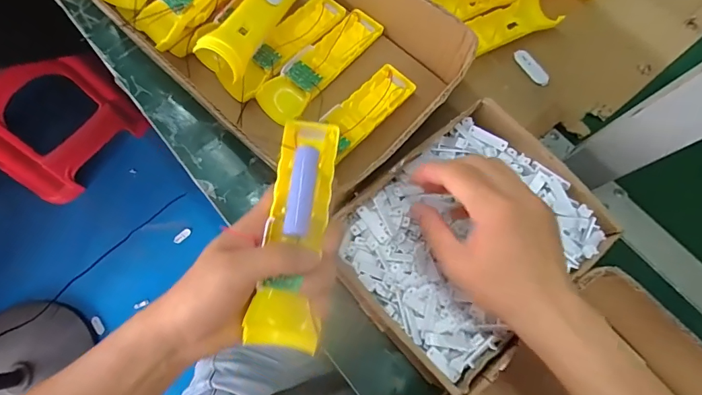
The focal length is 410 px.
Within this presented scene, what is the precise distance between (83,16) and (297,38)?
28.4 cm

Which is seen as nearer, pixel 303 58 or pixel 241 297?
pixel 241 297

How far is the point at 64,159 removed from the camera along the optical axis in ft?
3.46

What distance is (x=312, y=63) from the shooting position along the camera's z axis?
430 millimetres

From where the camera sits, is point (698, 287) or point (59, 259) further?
point (59, 259)

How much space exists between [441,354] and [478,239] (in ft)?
0.34

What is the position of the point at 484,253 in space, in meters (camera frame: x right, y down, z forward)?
(0.090, 0.038, 0.291)

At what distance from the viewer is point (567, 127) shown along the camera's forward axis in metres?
0.47

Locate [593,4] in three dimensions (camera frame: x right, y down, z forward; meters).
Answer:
(0.294, -0.237, 0.515)

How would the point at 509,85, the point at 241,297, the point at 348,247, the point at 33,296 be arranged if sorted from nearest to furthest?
the point at 241,297 → the point at 348,247 → the point at 509,85 → the point at 33,296

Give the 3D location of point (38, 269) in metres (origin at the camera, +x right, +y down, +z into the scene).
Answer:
(-0.937, 0.216, 1.141)

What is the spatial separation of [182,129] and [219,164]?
0.206ft

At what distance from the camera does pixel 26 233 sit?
113.9 centimetres

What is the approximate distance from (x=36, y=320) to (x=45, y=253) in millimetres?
244

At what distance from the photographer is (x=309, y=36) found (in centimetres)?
44.7

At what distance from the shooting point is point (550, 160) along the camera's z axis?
0.38 meters

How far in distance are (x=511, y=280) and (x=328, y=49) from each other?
0.975ft

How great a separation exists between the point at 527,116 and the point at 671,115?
15.2 cm

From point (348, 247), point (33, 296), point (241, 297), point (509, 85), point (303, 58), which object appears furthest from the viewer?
point (33, 296)

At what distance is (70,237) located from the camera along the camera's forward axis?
3.830 feet

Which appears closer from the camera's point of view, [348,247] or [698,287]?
[348,247]

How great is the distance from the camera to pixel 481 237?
0.29 metres

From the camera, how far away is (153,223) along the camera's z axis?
3.318 feet
